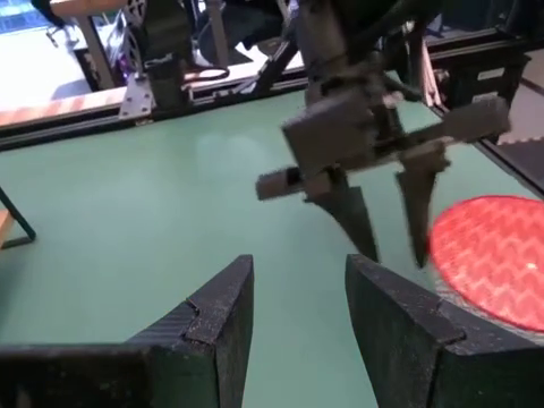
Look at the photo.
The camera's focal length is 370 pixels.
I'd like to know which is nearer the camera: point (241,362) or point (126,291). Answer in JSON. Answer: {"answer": "point (241,362)"}
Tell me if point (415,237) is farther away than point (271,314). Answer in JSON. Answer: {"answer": false}
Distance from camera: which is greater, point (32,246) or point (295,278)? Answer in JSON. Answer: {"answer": "point (32,246)"}
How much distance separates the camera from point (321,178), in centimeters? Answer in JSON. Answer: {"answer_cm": 26.4}
